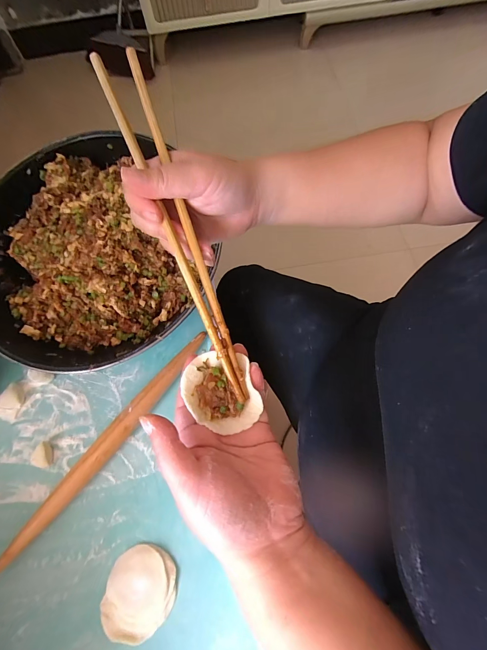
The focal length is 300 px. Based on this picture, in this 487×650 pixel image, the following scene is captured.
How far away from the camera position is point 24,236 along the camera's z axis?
1.252 ft

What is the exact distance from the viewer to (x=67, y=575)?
31.6 cm

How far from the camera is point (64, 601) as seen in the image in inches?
12.14

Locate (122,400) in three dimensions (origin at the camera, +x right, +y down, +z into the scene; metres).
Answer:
(-0.153, 0.095, 0.380)

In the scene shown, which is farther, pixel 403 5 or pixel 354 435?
pixel 403 5

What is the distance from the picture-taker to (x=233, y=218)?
25.3 cm

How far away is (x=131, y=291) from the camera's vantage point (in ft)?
1.229

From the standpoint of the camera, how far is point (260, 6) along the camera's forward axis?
4.810 feet

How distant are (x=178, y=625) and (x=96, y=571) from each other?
0.327 feet

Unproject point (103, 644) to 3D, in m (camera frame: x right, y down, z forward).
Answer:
(-0.136, 0.312, 0.292)

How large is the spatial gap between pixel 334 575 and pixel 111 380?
32.0cm

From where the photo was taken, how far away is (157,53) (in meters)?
1.691

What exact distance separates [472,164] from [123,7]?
2103 mm

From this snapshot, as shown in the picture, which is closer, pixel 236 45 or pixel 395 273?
pixel 395 273

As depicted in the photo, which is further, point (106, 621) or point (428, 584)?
point (106, 621)

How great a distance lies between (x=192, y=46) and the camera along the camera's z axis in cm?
160.4

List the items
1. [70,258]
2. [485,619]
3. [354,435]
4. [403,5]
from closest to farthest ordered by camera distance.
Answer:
1. [485,619]
2. [354,435]
3. [70,258]
4. [403,5]

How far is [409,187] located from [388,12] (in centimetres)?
200.9

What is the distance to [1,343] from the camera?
336mm

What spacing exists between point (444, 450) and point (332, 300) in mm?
319

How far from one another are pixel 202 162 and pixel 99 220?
0.703 ft

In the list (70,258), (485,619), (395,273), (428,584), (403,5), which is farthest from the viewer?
(403,5)

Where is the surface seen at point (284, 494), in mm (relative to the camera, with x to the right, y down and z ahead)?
(26, 107, 189)
